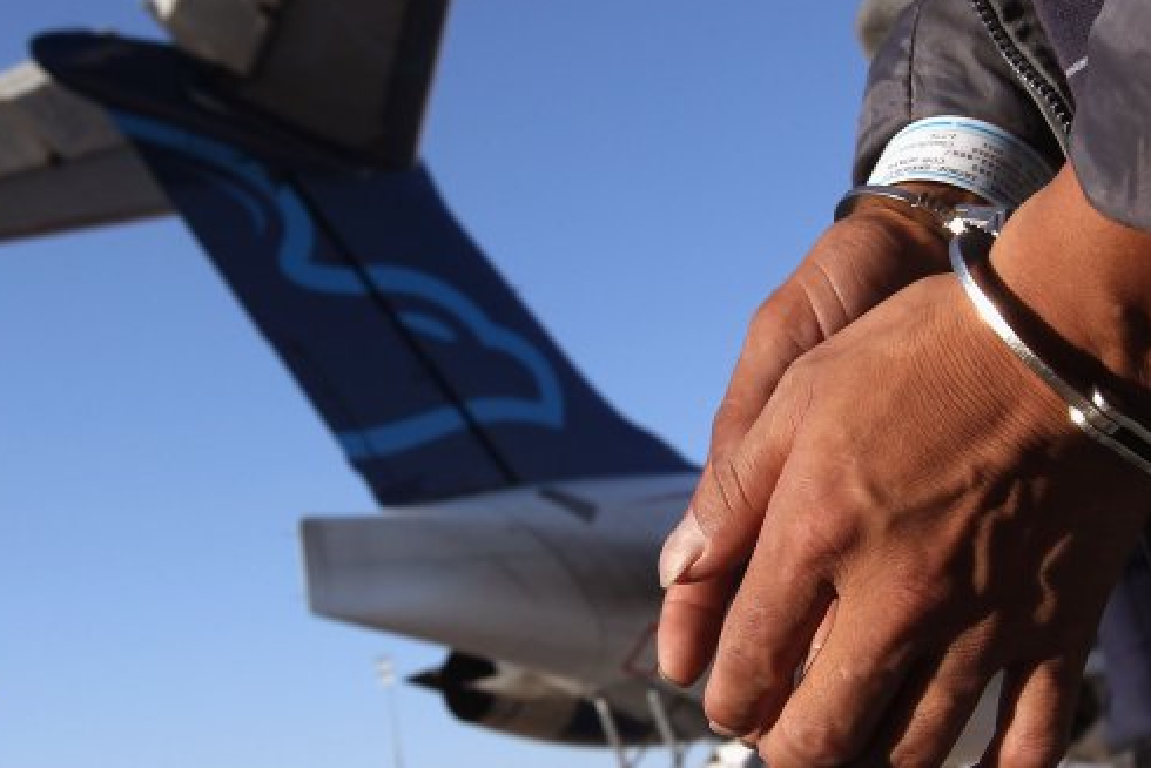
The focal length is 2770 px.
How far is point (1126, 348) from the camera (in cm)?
94.0
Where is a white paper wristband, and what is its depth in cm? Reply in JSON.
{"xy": [964, 160], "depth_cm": 121.0}
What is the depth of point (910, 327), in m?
0.975
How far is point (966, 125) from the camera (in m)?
1.227
